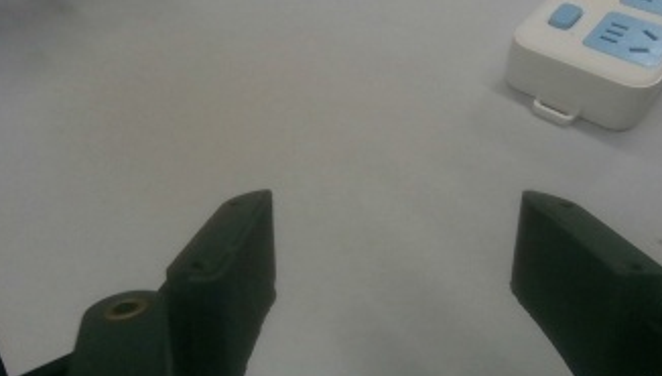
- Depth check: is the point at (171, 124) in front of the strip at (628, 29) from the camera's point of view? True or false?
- False
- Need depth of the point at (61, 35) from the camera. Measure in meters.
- In this image, the depth of the point at (61, 35) is roughly 0.327 meters.
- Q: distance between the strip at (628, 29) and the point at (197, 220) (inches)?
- A string stretched from the strip at (628, 29) to the point at (197, 220) would measure 9.0 inches.
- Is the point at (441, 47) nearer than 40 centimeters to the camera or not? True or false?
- True
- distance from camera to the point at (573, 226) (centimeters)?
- Looking through the camera, the point at (573, 226) is about 7.8 centimeters away.
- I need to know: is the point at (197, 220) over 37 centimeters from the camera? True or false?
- False
